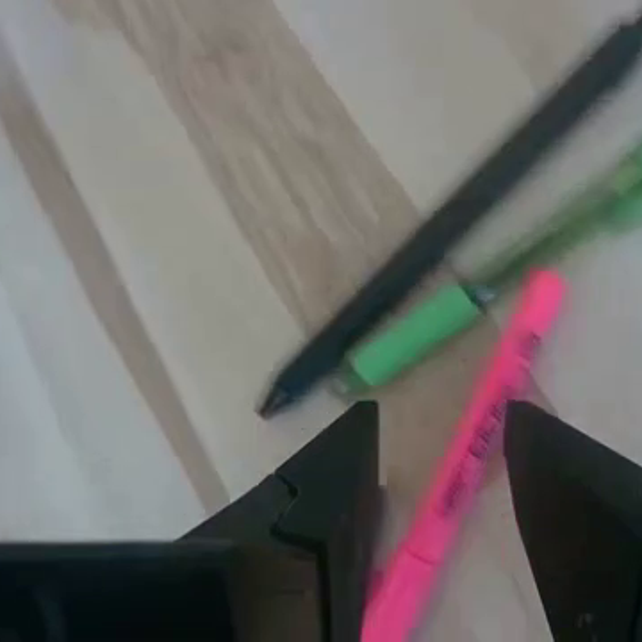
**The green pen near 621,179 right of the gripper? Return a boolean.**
True

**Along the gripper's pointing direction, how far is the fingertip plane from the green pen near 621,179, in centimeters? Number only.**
4.5

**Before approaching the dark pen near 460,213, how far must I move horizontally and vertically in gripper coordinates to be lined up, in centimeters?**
0.8 to the right, 3.0 up

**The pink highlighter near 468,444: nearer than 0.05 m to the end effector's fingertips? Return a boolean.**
True

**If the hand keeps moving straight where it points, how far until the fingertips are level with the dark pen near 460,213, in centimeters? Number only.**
5.6

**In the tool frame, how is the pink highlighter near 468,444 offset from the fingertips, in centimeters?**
0.8 to the right, 2.0 down, 2.4 forward

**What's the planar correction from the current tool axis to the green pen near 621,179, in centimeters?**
4.5 to the right, 4.0 up

